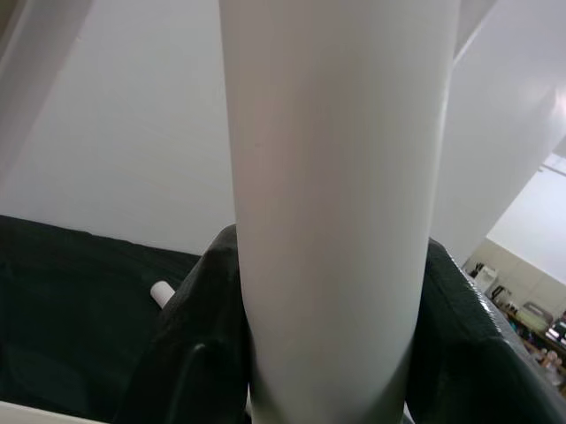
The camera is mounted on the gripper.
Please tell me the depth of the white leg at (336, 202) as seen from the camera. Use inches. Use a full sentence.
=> From the lens, the white leg at (336, 202) is about 2.1 inches away.
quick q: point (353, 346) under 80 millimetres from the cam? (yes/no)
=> yes
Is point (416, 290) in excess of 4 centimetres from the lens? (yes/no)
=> yes
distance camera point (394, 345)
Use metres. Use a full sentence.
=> Measured from the camera, point (394, 345) is 0.061 metres away.
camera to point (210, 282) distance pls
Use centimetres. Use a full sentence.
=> Looking through the camera, point (210, 282) is about 6.4 centimetres away.
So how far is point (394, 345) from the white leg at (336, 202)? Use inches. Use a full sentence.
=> A string stretched from point (394, 345) to the white leg at (336, 202) would measure 1.1 inches.
